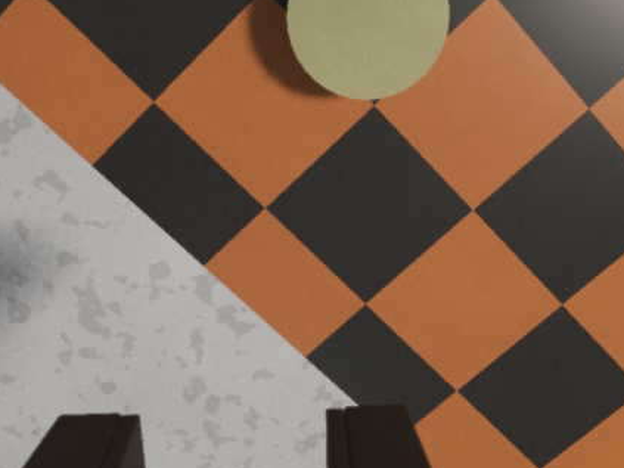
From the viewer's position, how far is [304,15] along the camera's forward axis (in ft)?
0.574

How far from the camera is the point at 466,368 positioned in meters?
0.230

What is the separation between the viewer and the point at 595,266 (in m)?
0.219

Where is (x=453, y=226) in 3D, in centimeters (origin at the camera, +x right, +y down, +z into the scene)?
(4.3, -0.2, 21.3)

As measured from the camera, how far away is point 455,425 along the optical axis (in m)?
0.237

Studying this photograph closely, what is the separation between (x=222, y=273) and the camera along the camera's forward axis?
217 mm

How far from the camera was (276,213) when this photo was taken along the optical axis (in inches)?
8.29

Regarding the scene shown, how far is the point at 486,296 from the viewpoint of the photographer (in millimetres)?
221

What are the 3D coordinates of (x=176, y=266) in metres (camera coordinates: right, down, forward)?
(-0.041, 0.010, 0.216)

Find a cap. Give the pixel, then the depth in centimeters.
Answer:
(368, 15), 17.5 centimeters

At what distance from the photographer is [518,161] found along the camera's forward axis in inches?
8.13

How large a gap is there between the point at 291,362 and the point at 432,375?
0.046 m
